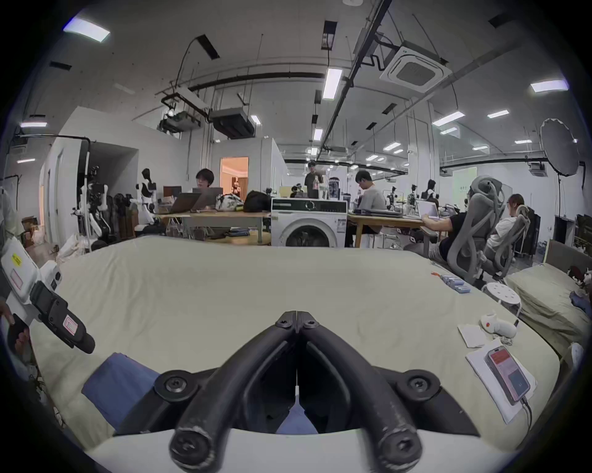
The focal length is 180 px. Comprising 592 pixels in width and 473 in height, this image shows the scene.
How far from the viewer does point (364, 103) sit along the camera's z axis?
5.592 metres

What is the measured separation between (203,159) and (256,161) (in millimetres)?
1950

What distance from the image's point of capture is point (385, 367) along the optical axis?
22.7 cm

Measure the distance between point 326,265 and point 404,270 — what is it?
1.174 feet

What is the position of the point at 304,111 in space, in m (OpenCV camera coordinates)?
(0.415, -5.850, 6.818)

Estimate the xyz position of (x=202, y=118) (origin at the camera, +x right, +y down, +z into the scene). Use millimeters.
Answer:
(-3298, -4194, 4684)

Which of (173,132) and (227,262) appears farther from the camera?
(173,132)

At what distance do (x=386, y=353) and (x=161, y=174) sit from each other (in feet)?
20.119

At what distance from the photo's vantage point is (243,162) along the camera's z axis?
19.935 feet

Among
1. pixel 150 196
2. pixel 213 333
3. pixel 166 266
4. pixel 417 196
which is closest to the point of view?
pixel 213 333

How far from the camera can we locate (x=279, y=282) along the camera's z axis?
572mm

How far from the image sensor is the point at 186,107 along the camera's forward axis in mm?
3886

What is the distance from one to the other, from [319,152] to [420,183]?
4.726 metres

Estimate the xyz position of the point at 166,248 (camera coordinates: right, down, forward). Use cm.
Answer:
(-77.9, 7.0, 86.8)

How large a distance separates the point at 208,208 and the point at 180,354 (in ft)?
4.630

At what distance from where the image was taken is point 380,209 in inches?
79.73

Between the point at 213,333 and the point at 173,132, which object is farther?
the point at 173,132

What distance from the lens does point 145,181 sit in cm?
261.8

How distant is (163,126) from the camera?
3.843 m

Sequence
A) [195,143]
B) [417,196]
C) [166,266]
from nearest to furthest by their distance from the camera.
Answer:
1. [166,266]
2. [417,196]
3. [195,143]

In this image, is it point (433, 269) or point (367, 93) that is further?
point (367, 93)

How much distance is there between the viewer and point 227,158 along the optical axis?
579.1 centimetres

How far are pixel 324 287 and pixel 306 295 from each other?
0.082 m
